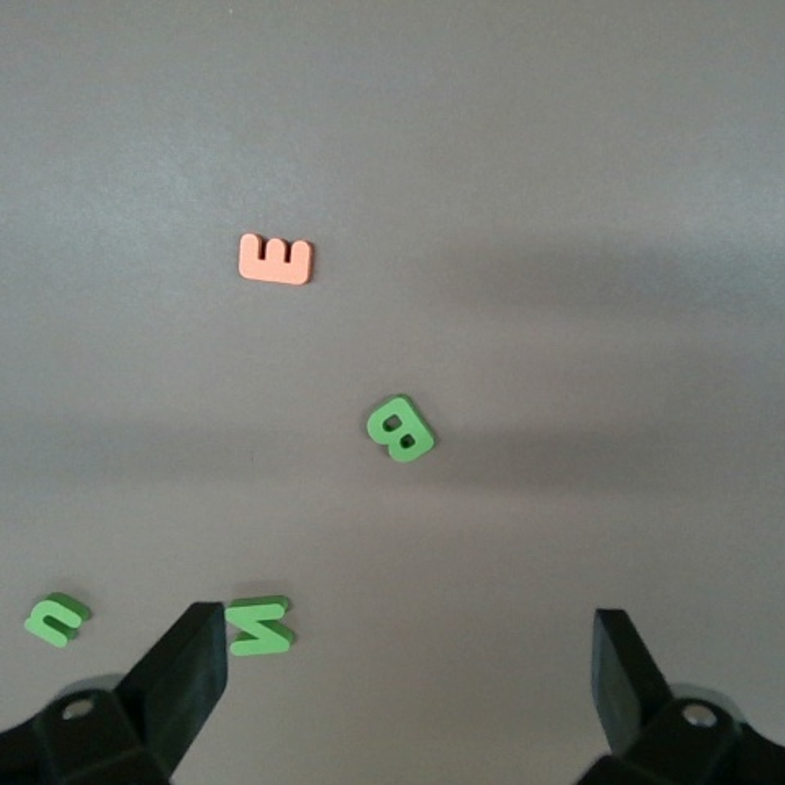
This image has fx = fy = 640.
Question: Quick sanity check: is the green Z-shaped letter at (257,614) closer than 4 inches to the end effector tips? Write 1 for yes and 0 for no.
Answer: 0

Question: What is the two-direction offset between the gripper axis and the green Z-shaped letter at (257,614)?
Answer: left 3.7 inches, then down 2.8 inches

